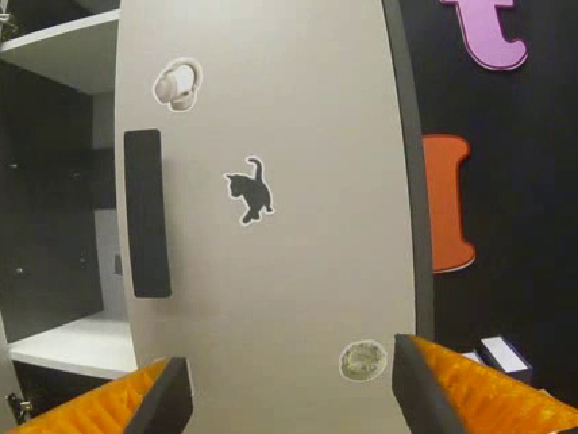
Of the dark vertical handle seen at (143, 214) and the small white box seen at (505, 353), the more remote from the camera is the small white box.
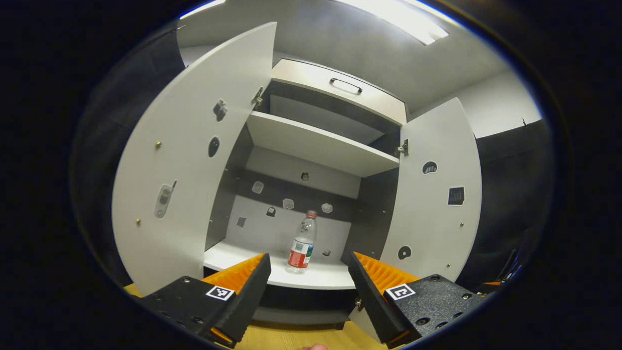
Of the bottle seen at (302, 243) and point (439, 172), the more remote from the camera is the bottle seen at (302, 243).
